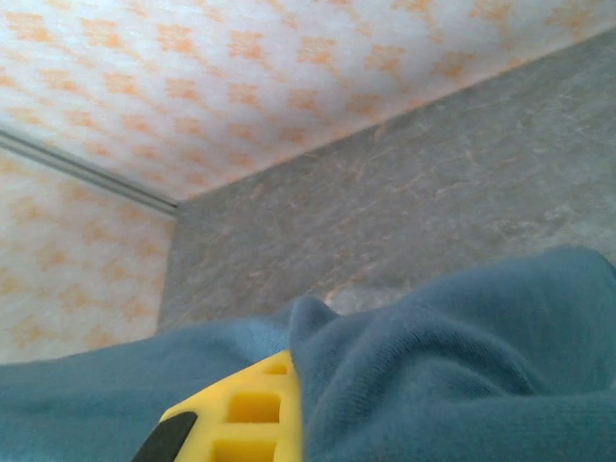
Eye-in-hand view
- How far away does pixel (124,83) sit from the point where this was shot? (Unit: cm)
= 57.6
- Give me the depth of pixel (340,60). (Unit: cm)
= 52.0
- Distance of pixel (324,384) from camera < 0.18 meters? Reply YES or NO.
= YES.
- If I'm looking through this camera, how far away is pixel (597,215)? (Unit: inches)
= 15.3
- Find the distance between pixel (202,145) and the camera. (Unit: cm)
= 71.9
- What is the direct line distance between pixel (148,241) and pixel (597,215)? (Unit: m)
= 0.854
